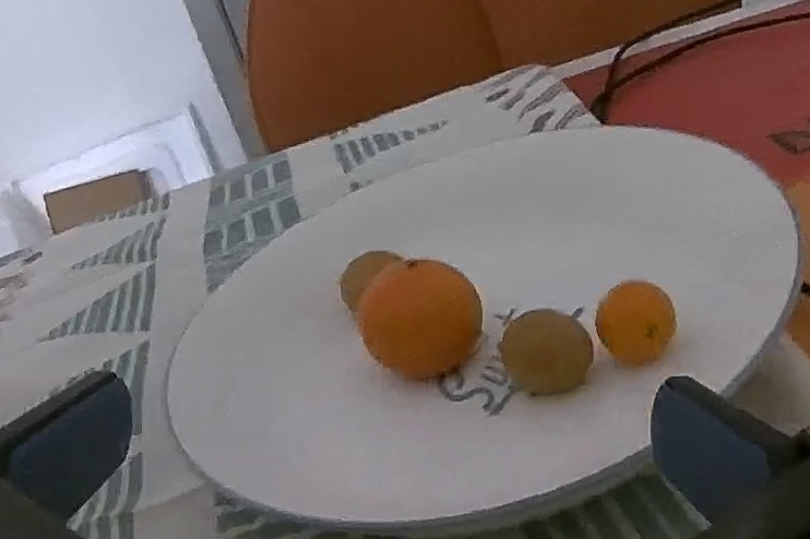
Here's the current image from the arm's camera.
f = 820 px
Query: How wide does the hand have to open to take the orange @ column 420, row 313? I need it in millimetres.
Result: Close to 41 mm.
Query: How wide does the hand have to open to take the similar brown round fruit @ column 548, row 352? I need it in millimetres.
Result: Close to 28 mm.
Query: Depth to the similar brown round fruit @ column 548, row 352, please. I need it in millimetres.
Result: Around 232 mm.
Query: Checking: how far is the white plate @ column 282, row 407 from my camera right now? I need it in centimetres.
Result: The white plate @ column 282, row 407 sits about 26.3 cm away.
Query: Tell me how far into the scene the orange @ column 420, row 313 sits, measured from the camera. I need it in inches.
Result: Somewhere near 10.1 in.
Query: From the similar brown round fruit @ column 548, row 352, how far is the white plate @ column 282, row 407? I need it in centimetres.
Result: They're about 9.1 cm apart.
